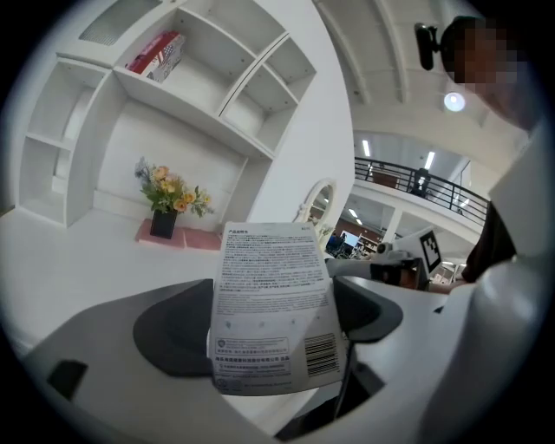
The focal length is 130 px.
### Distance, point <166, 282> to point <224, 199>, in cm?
roughly 52.7 cm

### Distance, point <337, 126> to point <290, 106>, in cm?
roughly 99.9 cm

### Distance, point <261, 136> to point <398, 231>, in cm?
roughly 625.7 cm

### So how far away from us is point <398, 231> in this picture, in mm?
I'd estimate 4188 mm.

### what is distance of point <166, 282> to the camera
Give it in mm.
Depth: 292 mm.

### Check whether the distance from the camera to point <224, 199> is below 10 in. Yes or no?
no

